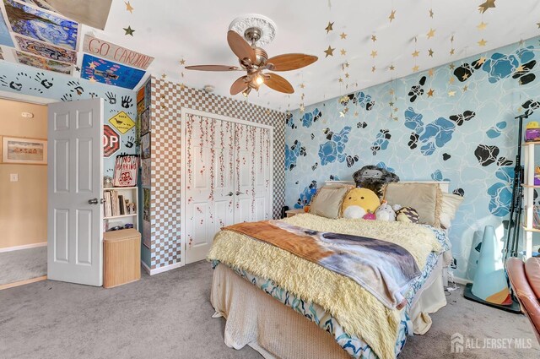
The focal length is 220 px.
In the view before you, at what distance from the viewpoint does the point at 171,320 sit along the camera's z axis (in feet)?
6.41

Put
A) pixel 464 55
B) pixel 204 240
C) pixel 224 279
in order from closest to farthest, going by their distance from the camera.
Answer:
pixel 224 279
pixel 464 55
pixel 204 240

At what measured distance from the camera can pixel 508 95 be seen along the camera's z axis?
2.28m

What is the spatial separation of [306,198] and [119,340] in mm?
3235

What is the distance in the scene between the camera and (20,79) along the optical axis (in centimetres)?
262

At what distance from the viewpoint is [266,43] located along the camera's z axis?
2.12m

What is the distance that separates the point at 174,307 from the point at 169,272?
91cm

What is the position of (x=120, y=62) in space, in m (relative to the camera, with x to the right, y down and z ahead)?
(-1.73, -1.35, 2.56)

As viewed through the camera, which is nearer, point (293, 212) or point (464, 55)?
point (464, 55)

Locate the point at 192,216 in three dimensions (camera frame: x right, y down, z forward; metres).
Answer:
(-1.15, 0.55, 3.29)

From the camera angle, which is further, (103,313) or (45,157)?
(45,157)

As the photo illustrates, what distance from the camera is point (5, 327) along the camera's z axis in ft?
6.04

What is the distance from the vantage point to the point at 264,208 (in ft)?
14.0

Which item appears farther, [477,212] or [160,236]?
[160,236]

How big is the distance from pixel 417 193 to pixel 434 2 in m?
1.75

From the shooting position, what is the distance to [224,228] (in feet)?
6.95

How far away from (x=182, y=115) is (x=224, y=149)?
2.69 feet

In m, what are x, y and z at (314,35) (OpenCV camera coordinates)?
(0.41, -1.33, 2.04)

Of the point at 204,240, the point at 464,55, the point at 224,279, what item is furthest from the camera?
the point at 204,240

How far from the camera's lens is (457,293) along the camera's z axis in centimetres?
233

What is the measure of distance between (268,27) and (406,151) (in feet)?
7.57

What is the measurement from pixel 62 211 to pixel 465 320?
436 centimetres

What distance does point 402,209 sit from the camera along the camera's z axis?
244 centimetres
